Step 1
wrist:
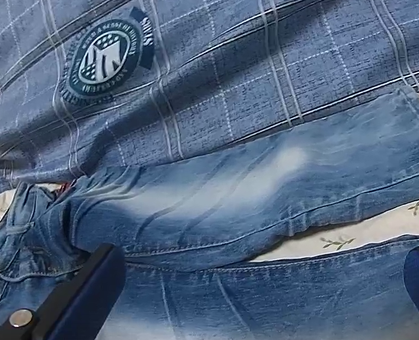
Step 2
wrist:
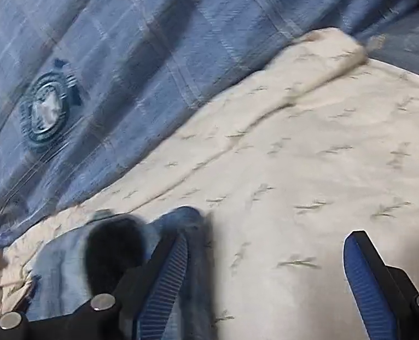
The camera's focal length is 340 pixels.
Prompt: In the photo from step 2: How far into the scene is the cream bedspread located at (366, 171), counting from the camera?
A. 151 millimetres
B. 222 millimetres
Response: B

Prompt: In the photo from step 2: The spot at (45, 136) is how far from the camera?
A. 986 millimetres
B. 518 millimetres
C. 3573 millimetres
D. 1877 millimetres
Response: B

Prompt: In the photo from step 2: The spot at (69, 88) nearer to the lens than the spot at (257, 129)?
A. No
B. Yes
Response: A

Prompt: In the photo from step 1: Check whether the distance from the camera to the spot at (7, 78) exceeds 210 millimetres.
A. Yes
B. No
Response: A

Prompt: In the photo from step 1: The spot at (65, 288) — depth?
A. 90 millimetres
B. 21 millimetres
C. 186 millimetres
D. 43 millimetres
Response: A

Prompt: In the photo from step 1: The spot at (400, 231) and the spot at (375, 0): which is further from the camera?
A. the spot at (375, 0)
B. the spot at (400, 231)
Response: A

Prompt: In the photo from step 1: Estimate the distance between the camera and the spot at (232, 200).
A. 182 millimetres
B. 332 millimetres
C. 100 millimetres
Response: B

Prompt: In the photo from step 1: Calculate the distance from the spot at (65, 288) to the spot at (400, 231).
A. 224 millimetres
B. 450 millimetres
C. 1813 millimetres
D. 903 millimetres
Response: A

